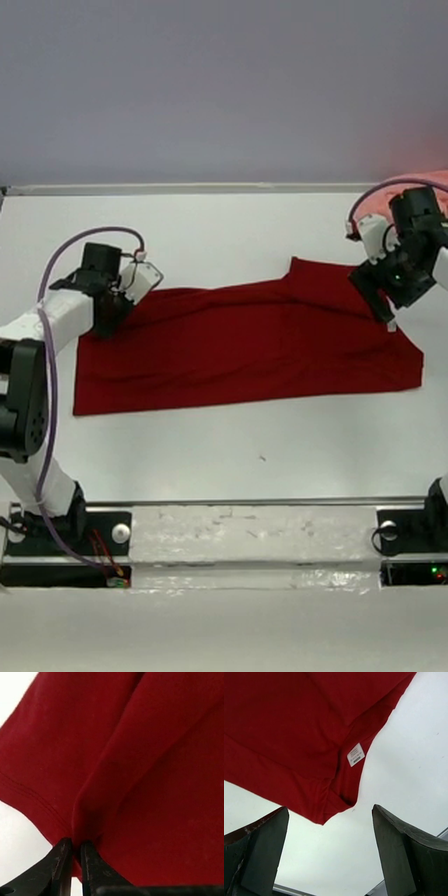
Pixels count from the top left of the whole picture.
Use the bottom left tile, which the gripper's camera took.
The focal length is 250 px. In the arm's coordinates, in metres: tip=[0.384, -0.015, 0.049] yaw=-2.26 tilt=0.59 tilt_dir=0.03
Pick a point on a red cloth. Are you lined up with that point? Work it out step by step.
Red cloth: pixel (149, 752)
Going straight down, the gripper lands at: (80, 837)
Gap right in the image ≈ 0.034 m
Gap up in the image ≈ 0.051 m
Image right, in the arm's axes = (cos(yaw), sin(yaw)) = (cos(-2.26), sin(-2.26)) = (-0.636, -0.772)
Image up, in the arm's axes = (-sin(yaw), cos(yaw)) = (0.772, -0.636)
Move = gap right × image right + gap up × image up = 0.034 × (-0.636, -0.772) + 0.051 × (0.772, -0.636) = (0.018, -0.059) m
Goal = tip + move = (0.384, -0.015) + (0.018, -0.059) = (0.402, -0.074) m
Distance to move = √(0.018² + (-0.059)²) = 0.062 m
Lined up (within 0.02 m)? 0.062 ≥ 0.02, so no
